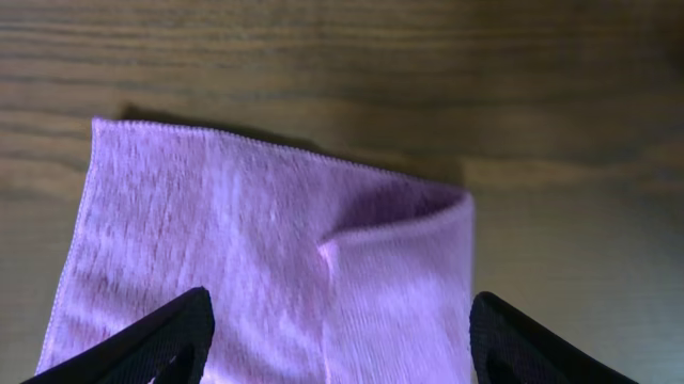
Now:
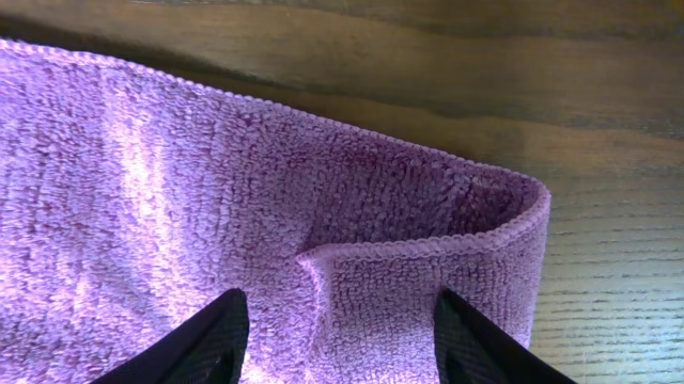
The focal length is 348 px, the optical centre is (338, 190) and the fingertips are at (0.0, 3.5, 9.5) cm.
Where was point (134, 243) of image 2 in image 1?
[216, 240]
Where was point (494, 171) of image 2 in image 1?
[437, 185]
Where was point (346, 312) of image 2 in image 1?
[347, 274]
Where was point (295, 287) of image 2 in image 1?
[315, 266]
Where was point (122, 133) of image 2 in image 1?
[215, 172]
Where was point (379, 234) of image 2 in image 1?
[367, 226]
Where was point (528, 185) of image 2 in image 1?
[457, 193]
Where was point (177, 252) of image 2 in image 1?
[244, 244]
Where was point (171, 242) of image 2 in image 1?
[240, 238]
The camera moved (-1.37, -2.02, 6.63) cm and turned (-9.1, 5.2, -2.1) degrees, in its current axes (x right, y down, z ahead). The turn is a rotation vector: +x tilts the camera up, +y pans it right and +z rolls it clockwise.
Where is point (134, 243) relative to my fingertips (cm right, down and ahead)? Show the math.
Match in image 1: (216, 240)
Lens distortion: small
With the camera's turn undone = (216, 240) rotated by (9.1, -5.2, 2.1) degrees = (180, 180)
Shift in y = 180 - 243 = -63 px
Pixels from centre = 180 - 190 = -10 px
Depth = (focal length · move down - pixels from centre · move ahead) / shift = (348 · (-2.02) - (-10) · 6.63) / (-63) = (-702.96 - (-66.3)) / (-63) = -636.66 / (-63) = 10.1 cm
Right of the camera = (x - centre x) · depth / focal length = (134 - 338) · 10.1 / 348 = -5.9 cm
Down from the camera = (y - centre y) · depth / focal length = (243 - 190) · 10.1 / 348 = 1.5 cm
From the fingertips = (right, down, depth) - fingertips = (-5.9, 1.5, 10.1) - (0.0, 3.5, 9.5) = (-5.9, -2.0, 0.6) cm
Would the fingertips close on that exact spot? no
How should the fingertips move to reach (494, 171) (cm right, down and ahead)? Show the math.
Match in image 1: (437, 185)
Lens distortion: small
With the camera's turn undone = (437, 185) rotated by (9.1, -5.2, 2.1) degrees = (406, 133)
Shift in x = 406 - 494 = -88 px
Pixels from centre = 406 - 338 = 68 px
Depth = (focal length · move right - pixels from centre · move ahead) / shift = (348 · (-1.37) - 68 · 6.63) / (-88) = (-476.76 - 450.84) / (-88) = -927.6 / (-88) = 10.5 cm
Right of the camera = (x - centre x) · depth / focal length = (494 - 338) · 10.5 / 348 = 4.7 cm
Down from the camera = (y - centre y) · depth / focal length = (171 - 190) · 10.5 / 348 = -0.6 cm
From the fingertips = (right, down, depth) - fingertips = (4.7, -0.6, 10.5) - (0.0, 3.5, 9.5) = (4.7, -4.1, 1.0) cm
Would the fingertips close on that exact spot? no
